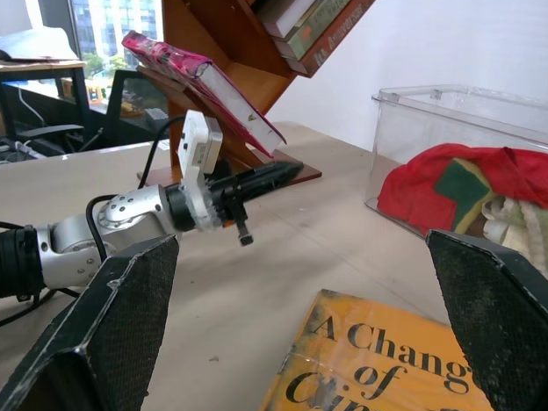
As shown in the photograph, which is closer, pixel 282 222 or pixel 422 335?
pixel 422 335

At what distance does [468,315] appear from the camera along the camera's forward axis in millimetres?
80

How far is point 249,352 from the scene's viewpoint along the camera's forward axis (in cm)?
30.9

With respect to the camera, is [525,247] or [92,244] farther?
[525,247]

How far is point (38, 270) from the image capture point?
0.286 m

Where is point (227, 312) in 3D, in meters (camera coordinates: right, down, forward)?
(-0.046, 0.108, 0.346)

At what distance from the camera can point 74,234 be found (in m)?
0.297

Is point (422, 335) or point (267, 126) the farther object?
point (267, 126)

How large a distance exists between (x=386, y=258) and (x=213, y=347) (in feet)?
0.818

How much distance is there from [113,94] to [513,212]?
1315mm

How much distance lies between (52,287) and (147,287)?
0.920ft

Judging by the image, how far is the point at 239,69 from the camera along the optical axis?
2.023 feet

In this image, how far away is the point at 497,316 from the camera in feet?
0.231

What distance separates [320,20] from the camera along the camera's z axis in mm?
477

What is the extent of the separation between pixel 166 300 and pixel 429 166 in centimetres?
44.6

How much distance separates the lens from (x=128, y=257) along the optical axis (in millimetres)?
77

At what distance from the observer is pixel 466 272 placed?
8.1 centimetres

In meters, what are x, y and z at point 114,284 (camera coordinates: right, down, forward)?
(-0.032, 0.016, 0.069)

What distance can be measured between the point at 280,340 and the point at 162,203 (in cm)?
16.9

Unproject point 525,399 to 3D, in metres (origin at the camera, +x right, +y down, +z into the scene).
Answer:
(0.046, 0.036, 0.063)

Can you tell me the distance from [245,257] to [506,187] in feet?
1.028

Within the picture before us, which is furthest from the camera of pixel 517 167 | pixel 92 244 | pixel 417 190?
pixel 417 190

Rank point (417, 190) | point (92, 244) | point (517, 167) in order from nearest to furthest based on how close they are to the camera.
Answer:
point (92, 244), point (517, 167), point (417, 190)
